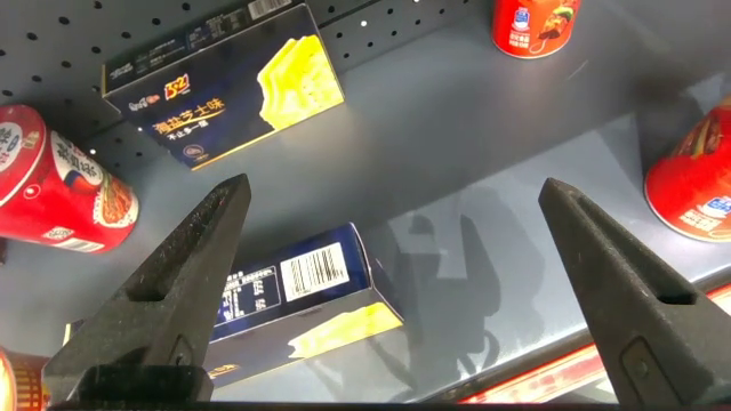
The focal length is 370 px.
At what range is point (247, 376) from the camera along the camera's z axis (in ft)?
0.796

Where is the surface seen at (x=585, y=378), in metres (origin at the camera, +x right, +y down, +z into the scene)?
(0.132, 0.102, 0.223)

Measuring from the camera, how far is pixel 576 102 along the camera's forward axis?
299mm

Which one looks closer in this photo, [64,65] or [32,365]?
[32,365]

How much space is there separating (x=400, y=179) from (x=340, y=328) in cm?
13.9

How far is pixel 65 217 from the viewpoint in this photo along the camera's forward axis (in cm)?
27.4

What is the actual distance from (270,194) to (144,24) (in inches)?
6.04

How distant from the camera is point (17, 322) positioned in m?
0.317

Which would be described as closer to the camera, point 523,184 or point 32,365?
point 32,365

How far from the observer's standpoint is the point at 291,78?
304mm

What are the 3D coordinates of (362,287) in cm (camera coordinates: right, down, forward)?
(-0.1, 3.4, 16.3)

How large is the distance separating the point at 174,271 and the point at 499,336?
0.212 metres

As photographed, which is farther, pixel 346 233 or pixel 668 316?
pixel 346 233

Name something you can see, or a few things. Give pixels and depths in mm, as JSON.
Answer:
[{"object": "red cup", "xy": [57, 171], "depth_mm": 260}]

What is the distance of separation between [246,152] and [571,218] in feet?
0.981

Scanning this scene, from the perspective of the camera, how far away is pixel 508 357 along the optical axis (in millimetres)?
232

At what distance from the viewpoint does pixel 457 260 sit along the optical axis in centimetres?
26.4

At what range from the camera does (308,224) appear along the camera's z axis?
0.984ft
